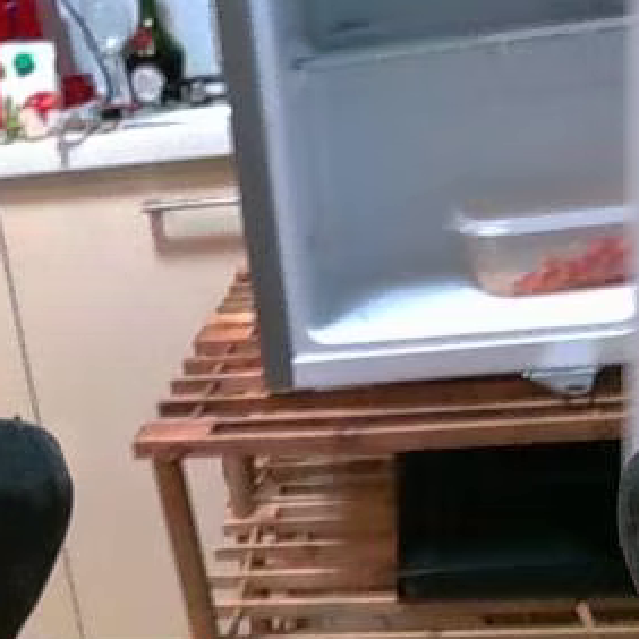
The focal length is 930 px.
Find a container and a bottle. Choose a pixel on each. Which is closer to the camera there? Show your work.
Container: pixel (560, 250), depth ≈ 68.1 cm
Bottle: pixel (152, 53), depth ≈ 136.9 cm
Compare the depths: 68.1 < 136.9
Answer: container
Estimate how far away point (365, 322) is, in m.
0.688
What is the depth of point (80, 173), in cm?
102.9
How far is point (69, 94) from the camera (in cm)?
139.1
